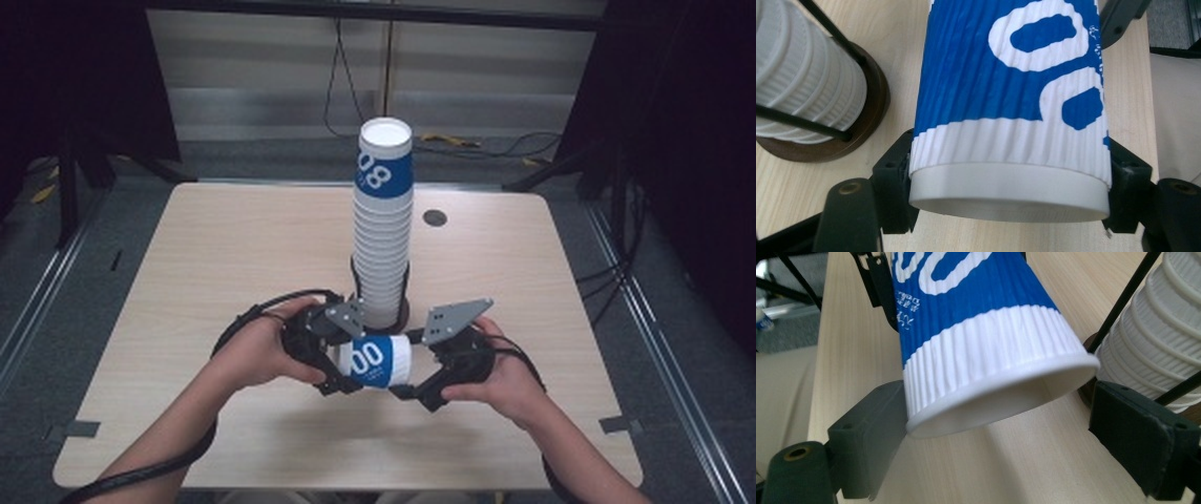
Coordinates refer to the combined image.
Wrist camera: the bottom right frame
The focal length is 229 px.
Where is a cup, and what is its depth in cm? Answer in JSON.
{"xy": [976, 341], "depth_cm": 6.5}
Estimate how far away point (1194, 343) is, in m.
0.119
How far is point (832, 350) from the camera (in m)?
0.225
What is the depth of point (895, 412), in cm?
7.5
